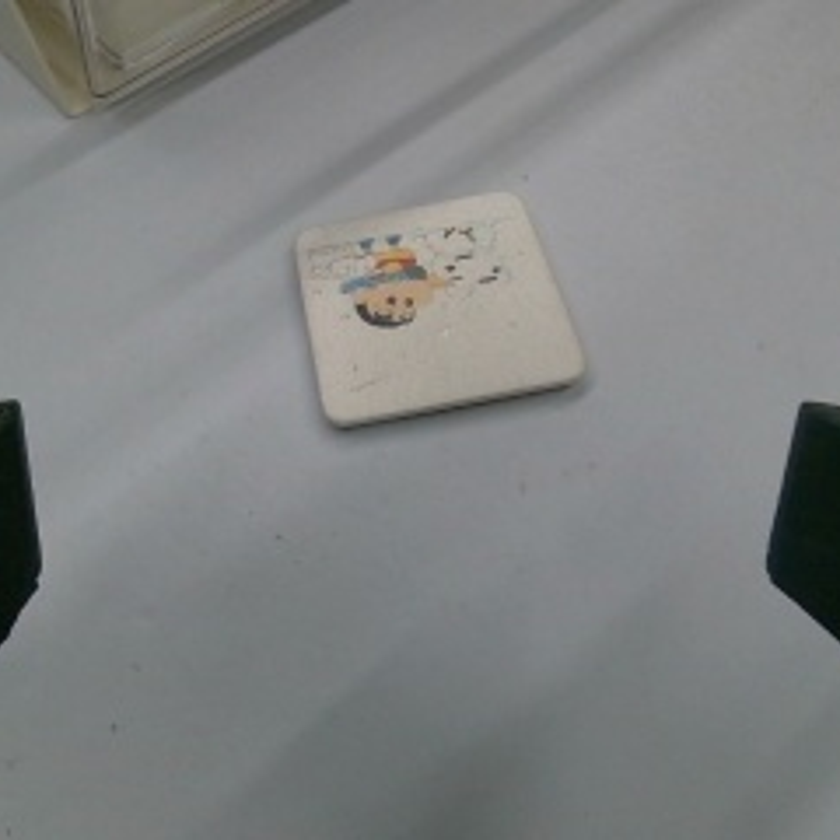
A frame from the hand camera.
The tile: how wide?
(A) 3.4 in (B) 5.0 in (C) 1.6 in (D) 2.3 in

D

